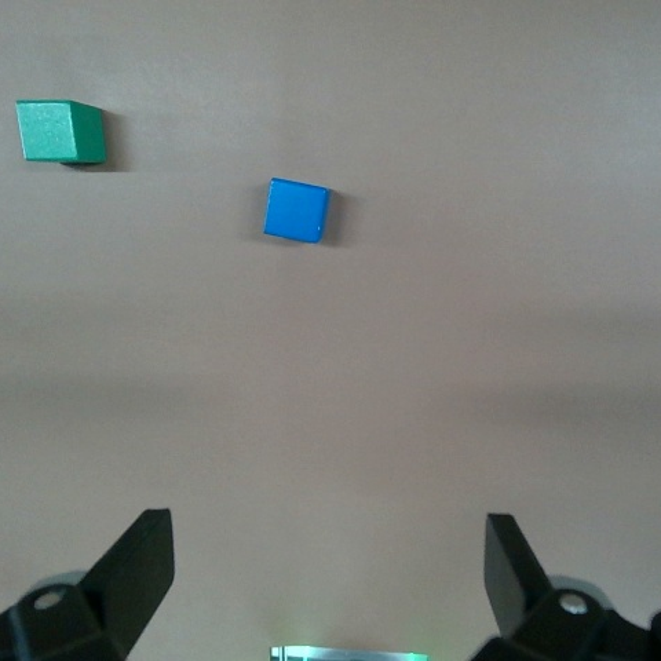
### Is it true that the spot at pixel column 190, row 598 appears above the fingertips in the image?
No

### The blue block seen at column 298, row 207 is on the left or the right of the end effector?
Left

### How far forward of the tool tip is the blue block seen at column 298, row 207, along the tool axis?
322 mm

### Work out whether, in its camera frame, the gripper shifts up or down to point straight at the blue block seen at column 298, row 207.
Up

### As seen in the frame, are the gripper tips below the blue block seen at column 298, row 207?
Yes

